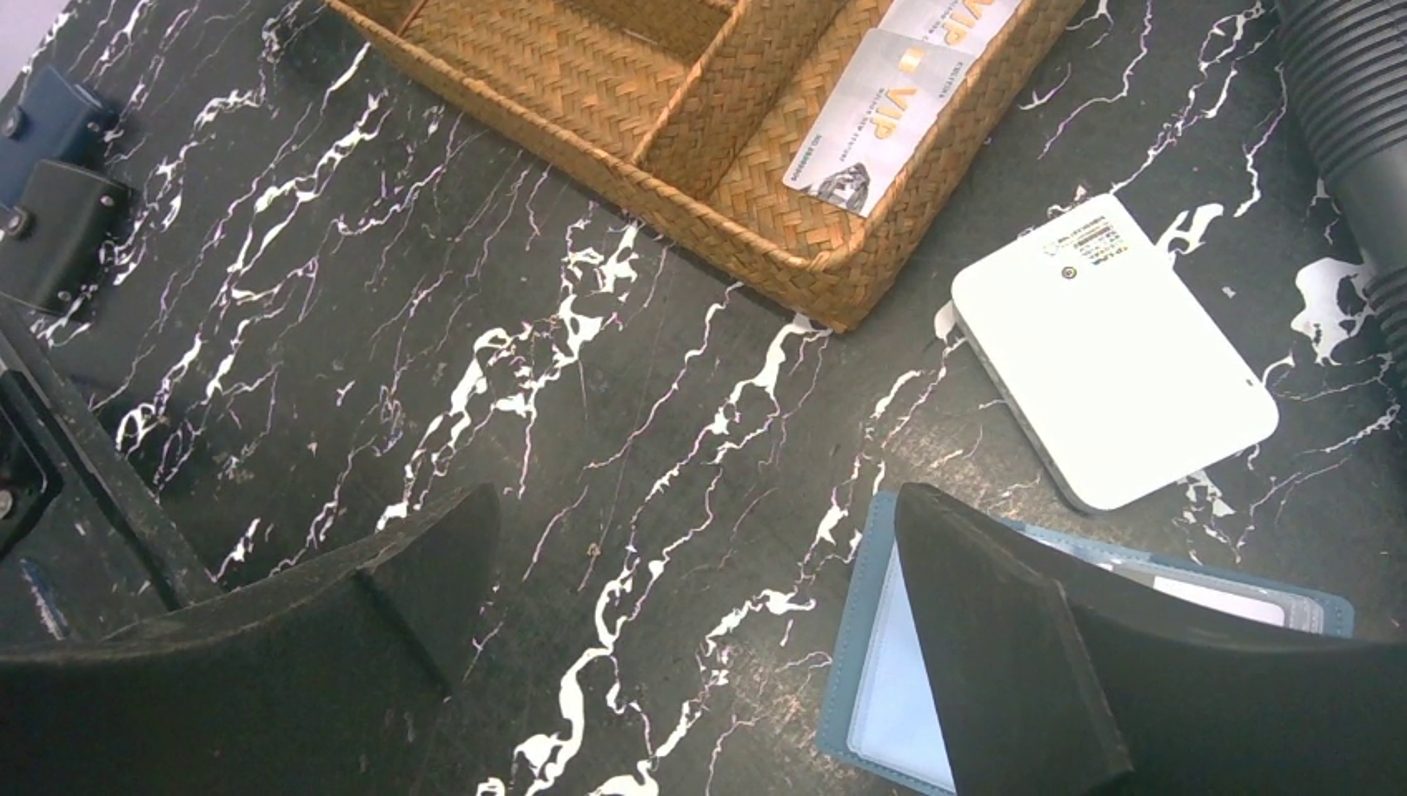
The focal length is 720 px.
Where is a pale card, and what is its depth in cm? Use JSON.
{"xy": [901, 78], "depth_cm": 32.5}
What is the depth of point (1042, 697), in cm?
8.5
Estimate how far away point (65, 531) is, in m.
0.458
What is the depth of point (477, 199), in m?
0.400
